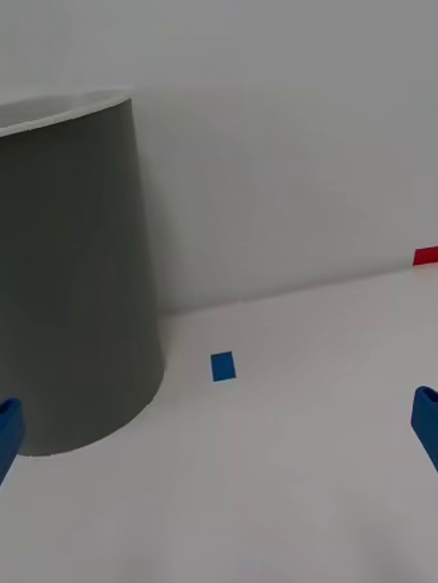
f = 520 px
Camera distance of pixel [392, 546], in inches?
The camera is 11.1 inches from pixel [392, 546].
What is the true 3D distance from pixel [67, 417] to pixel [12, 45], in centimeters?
About 29.4 centimeters, straight-line.
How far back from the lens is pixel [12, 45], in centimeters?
Looks like 40.6 centimeters.
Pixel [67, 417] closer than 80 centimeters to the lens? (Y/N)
Y.
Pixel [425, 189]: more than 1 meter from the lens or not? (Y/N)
N.
